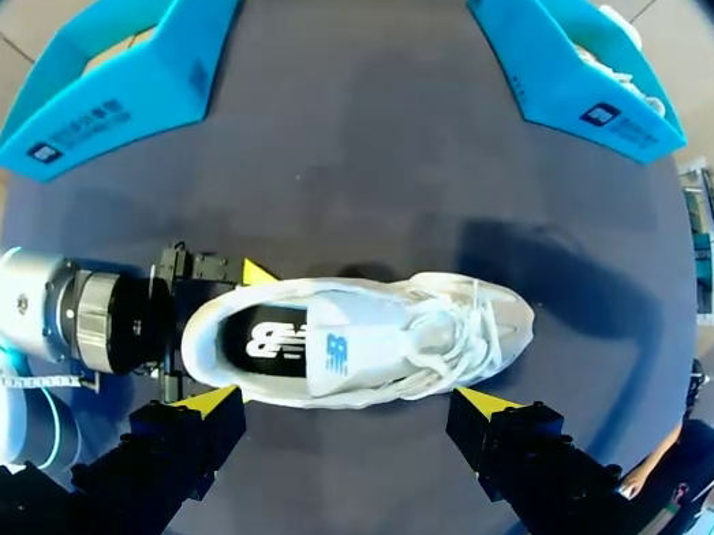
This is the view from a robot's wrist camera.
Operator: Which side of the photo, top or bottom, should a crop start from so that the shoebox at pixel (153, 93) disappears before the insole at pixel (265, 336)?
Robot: top
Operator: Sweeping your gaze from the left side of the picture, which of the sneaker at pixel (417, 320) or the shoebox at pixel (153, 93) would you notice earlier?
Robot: the shoebox
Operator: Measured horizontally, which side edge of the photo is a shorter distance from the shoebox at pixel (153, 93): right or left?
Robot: left
